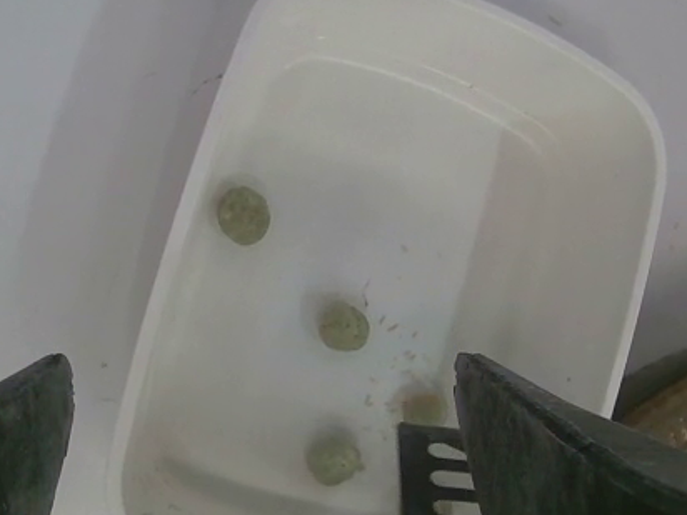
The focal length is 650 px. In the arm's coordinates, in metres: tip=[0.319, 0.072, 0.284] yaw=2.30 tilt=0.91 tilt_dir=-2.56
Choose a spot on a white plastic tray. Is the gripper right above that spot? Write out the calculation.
White plastic tray: pixel (284, 2)
Going straight down, the gripper lands at: (186, 328)
Error right in the image ≈ 0.048 m
Error up in the image ≈ 0.180 m
Image right, in the arm's axes = (cos(yaw), sin(yaw)) = (cos(2.30), sin(2.30)) = (-0.666, 0.746)
Image up, in the arm's axes = (-sin(yaw), cos(yaw)) = (-0.746, -0.666)
Move = error right * image right + error up * image up = 0.048 * (-0.666, 0.746) + 0.180 * (-0.746, -0.666) = (-0.166, -0.084) m
New position = tip + move = (0.319, 0.072) + (-0.166, -0.084) = (0.153, -0.012) m
Distance to move = sqrt((-0.166)^2 + (-0.084)^2) = 0.186 m
Lined up (within 0.02 m)? 0.186 >= 0.02, so no
